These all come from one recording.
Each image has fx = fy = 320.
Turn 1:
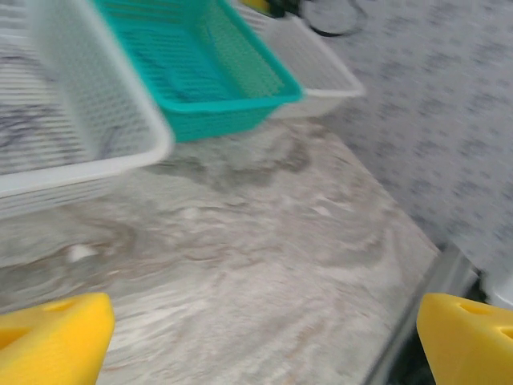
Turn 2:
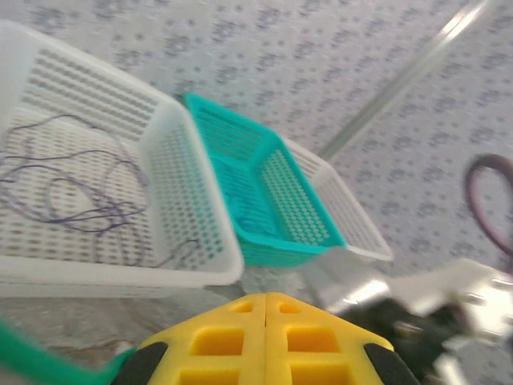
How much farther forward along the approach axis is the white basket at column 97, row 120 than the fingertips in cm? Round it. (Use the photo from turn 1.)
30 centimeters.

